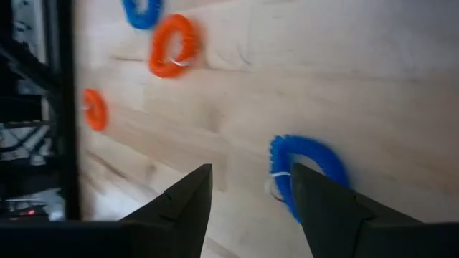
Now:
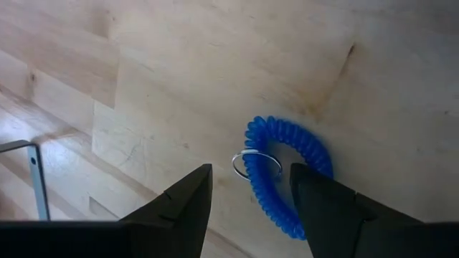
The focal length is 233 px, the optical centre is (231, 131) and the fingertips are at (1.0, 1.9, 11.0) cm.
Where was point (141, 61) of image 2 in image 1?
[250, 149]
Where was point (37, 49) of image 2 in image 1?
[158, 145]
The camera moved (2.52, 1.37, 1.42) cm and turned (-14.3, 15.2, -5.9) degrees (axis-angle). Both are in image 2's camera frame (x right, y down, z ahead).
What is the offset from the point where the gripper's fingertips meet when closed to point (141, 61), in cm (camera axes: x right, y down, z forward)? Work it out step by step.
In image 1: (250, 149)
Lens distortion: small
Corrected for the turn = (250, 149) rotated by (14.3, -15.2, 5.9) degrees = (188, 89)
Shift in x = 188 - 141 = 47 px
Pixels from centre = 188 - 231 = -43 px
Depth = (focal length * move right - pixels from centre * move ahead) / shift = (233 * 2.52 - (-43) * 1.42) / 47 = (587.16 - (-61.06)) / 47 = 648.22 / 47 = 13.8 cm
Right of the camera = (x - centre x) * depth / focal length = (141 - 231) * 13.8 / 233 = -5.3 cm
Down from the camera = (y - centre y) * depth / focal length = (61 - 131) * 13.8 / 233 = -4.1 cm
From the fingertips = (right, down, depth) - fingertips = (-5.3, -4.1, 13.8) - (1.0, 1.9, 11.0) = (-6.3, -6.0, 2.8) cm
Between the fingers? no
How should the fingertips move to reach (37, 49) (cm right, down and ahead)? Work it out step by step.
In image 1: (158, 145)
Lens distortion: small
Corrected for the turn = (158, 145) rotated by (14.3, -15.2, 5.9) degrees = (81, 71)
Shift in x = 81 - 37 = 44 px
Pixels from centre = 81 - 231 = -150 px
Depth = (focal length * move right - pixels from centre * move ahead) / shift = (233 * 2.52 - (-150) * 1.42) / 44 = (587.16 - (-213)) / 44 = 800.16 / 44 = 18.2 cm
Right of the camera ≈ -15.4 cm
Down from the camera ≈ -6.4 cm
From the fingertips = (right, down, depth) - fingertips = (-15.4, -6.4, 18.2) - (1.0, 1.9, 11.0) = (-16.4, -8.3, 7.2) cm
Between the fingers? no
